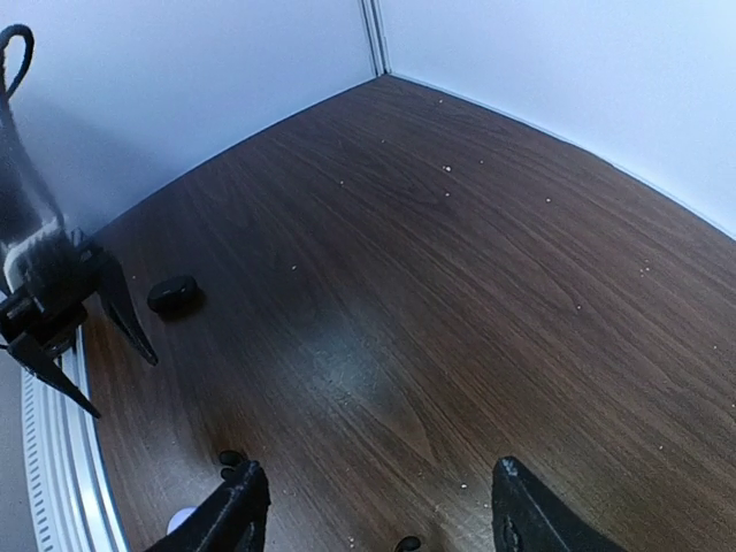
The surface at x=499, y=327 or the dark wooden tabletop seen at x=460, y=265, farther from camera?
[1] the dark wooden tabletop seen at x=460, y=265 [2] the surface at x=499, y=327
[1] the dark wooden tabletop seen at x=460, y=265
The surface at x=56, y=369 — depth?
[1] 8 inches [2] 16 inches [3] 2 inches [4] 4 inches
[1] 8 inches
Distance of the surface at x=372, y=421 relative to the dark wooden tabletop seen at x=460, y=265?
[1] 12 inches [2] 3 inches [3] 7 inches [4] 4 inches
[3] 7 inches
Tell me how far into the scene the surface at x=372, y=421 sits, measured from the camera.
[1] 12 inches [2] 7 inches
[1] 12 inches
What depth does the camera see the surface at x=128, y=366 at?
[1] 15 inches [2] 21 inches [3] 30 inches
[1] 15 inches
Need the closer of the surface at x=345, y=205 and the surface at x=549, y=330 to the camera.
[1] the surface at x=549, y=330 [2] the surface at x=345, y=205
[1] the surface at x=549, y=330
